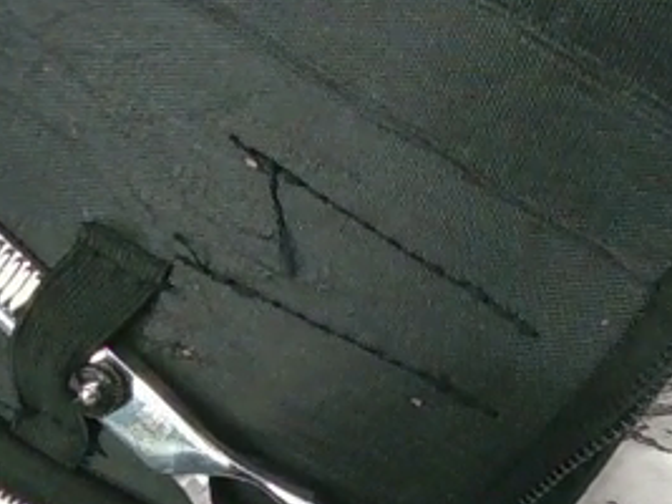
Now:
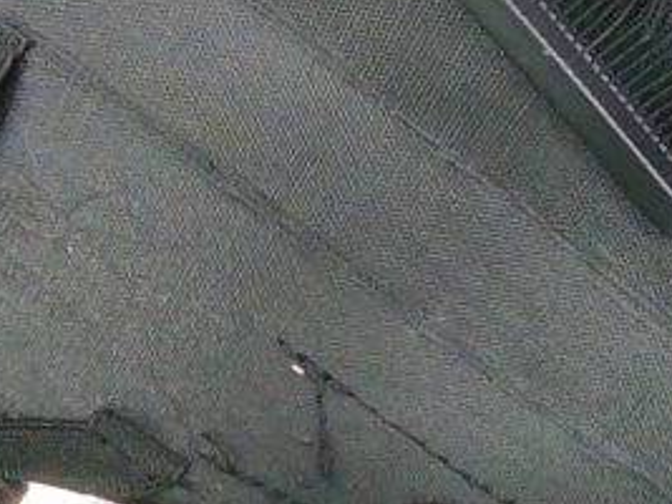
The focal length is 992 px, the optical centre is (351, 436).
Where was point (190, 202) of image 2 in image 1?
[136, 8]
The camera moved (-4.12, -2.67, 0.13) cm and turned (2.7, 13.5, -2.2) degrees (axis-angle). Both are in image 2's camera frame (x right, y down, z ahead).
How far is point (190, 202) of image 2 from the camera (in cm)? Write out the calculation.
In image 1: (136, 8)
Lens distortion: small
With the camera's turn undone = (136, 8) rotated by (-2.7, -13.5, 2.2) degrees = (-102, 17)
Shift in x = -102 - 190 = -292 px
Pixels from centre = -102 - 351 = -453 px
Depth = (focal length * move right - pixels from centre * move ahead) / shift = (992 * (-4.12) - (-453) * 0.13) / (-292) = (-4087.04 - (-58.89)) / (-292) = -4028.15 / (-292) = 13.8 cm
